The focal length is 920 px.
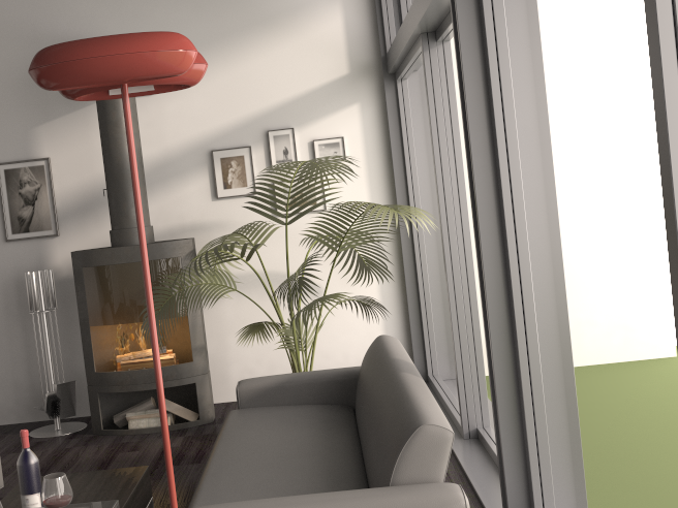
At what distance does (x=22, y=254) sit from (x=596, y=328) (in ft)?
13.8

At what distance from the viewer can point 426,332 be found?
21.4 ft

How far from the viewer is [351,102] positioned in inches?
259

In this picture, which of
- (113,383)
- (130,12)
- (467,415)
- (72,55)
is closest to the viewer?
(72,55)

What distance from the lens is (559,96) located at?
661 cm

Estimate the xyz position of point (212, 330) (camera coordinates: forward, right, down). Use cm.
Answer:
(664, -92, 56)

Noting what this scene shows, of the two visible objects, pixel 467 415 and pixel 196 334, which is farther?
pixel 196 334

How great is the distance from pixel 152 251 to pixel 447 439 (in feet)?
11.6

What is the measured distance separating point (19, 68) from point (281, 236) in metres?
2.27

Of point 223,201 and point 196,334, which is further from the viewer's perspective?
point 223,201

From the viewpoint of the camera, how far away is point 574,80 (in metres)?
6.60

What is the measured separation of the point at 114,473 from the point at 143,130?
3.06 meters

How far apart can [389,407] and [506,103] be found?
3.75ft

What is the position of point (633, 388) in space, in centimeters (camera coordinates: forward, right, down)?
(591, 183, 84)

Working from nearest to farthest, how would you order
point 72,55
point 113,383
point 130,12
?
point 72,55 < point 113,383 < point 130,12

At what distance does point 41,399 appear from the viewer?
664 cm

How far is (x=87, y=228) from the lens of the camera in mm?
6570

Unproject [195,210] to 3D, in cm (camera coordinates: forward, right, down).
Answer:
(658, -104, -32)

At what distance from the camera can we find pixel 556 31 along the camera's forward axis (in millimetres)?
6578

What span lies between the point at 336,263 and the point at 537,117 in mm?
3429

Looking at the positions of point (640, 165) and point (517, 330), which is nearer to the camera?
point (517, 330)

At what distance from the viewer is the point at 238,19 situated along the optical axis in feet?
21.4

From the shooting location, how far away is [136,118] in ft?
19.7
